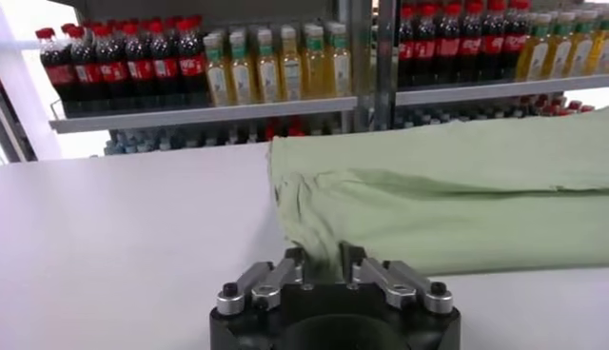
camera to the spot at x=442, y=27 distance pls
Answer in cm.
Estimated at 91.8 centimeters.
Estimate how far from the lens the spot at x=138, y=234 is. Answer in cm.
Its depth is about 27.3 centimeters.
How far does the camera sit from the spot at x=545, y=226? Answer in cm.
The camera is 24.4 centimeters from the spot at x=545, y=226.
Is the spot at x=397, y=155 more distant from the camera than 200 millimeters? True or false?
True.
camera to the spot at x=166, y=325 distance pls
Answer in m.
Somewhere near 0.191 meters.
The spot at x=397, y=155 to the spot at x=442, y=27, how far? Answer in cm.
Roughly 74.8 centimeters.
